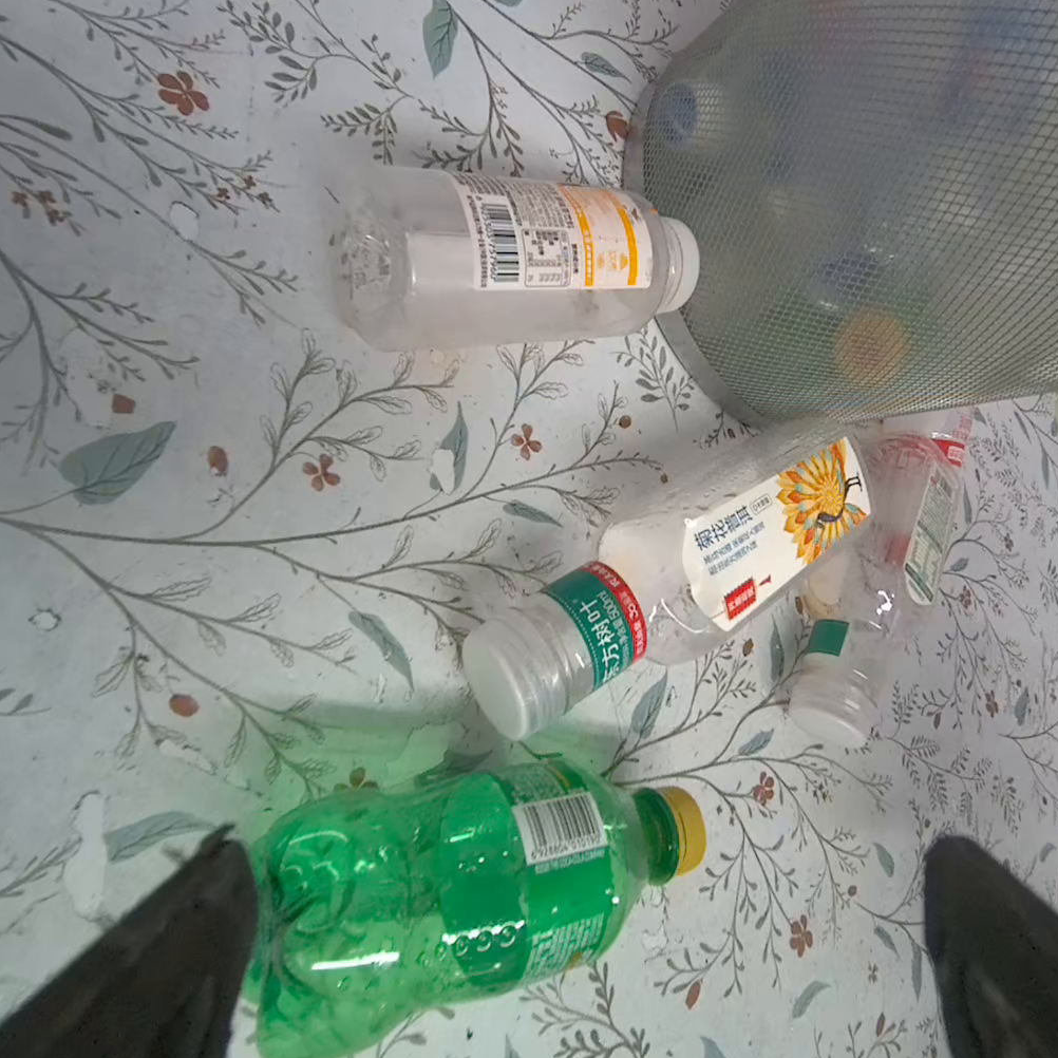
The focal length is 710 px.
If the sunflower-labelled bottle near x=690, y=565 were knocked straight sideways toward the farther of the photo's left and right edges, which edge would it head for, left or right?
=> left
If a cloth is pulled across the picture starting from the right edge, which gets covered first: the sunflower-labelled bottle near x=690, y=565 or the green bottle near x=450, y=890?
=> the sunflower-labelled bottle
